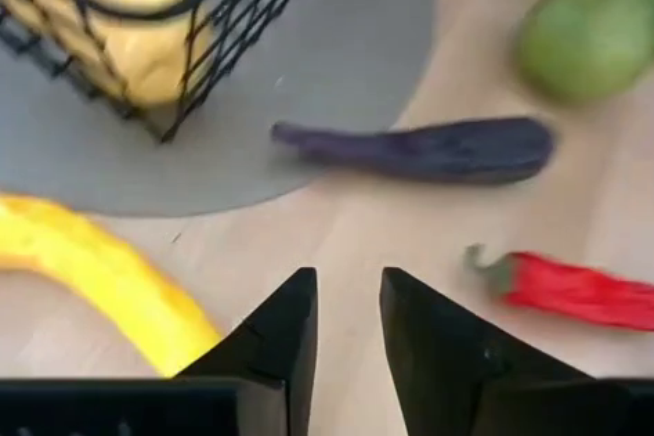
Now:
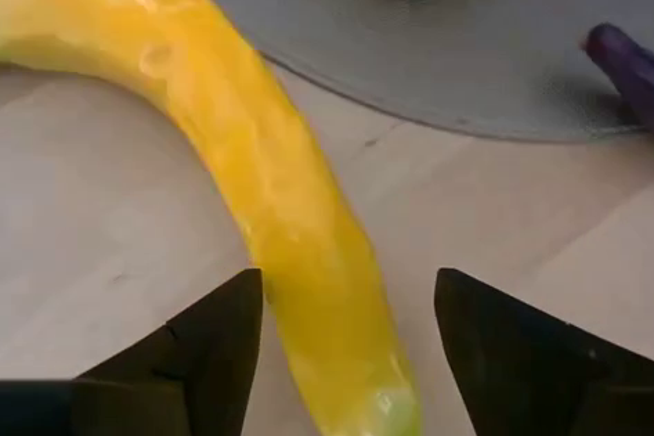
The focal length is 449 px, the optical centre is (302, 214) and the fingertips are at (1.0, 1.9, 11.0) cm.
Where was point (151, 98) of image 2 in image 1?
[24, 268]
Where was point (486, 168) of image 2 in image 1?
[252, 224]
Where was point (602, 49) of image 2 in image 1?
[282, 135]
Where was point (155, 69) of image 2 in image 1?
[26, 250]
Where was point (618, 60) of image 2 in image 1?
[292, 138]
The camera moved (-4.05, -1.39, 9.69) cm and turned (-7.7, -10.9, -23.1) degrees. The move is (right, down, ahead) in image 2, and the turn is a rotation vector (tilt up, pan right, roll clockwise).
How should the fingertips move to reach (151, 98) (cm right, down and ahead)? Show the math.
Same point in image 1: (24, 268)
Lens distortion: small, but there's too little parallax to triangulate reliably
Estimated depth ≈ 13.1 cm
Right of the camera = (x − centre x) × depth ÷ focal length = (151 − 302) × 13.1 ÷ 449 = -4.4 cm
Down from the camera = (y − centre y) × depth ÷ focal length = (98 − 214) × 13.1 ÷ 449 = -3.4 cm
Offset = (right, down, depth) − fingertips = (-4.4, -3.4, 13.1) − (1.0, 1.9, 11.0) = (-5.4, -5.3, 2.1) cm
If I closed now, would that point be between the fingertips? no
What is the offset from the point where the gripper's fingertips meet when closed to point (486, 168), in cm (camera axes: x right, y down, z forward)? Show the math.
Same point in image 1: (252, 224)
Lens distortion: small
Corrected for the turn = (252, 224) rotated by (7.7, 10.9, 23.1) degrees = (348, 161)
Shift in x = 348 − 486 = -138 px
Pixels from centre = 348 − 302 = 46 px
Depth = (focal length × move right − pixels from centre × move ahead) ÷ shift = (449 × (-4.05) − 46 × 9.69) ÷ (-138) = (-1818.45 − 445.74) ÷ (-138) = -2264.19 ÷ (-138) = 16.4 cm
Right of the camera = (x − centre x) × depth ÷ focal length = (486 − 302) × 16.4 ÷ 449 = 6.7 cm
Down from the camera = (y − centre y) × depth ÷ focal length = (168 − 214) × 16.4 ÷ 449 = -1.7 cm
Offset = (right, down, depth) − fingertips = (6.7, -1.7, 16.4) − (1.0, 1.9, 11.0) = (5.7, -3.6, 5.4) cm
If I closed now, would that point be between the fingertips? no
